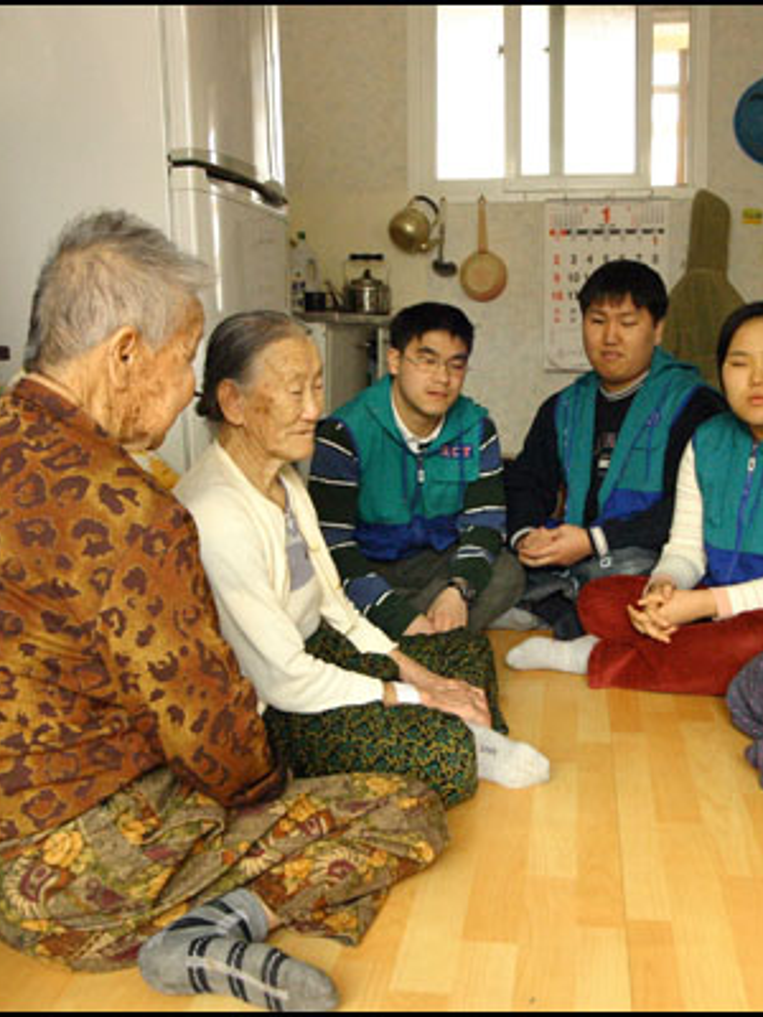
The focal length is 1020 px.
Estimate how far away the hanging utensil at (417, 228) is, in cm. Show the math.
Endpoints: (418, 194), (418, 255)
True span ~ 33.2 cm
Span in pixels = 255 - 194 = 61 px
Distance from the camera = focal length * true span / span in pixels = 1020 * 33.2 / 61 = 555.1 cm
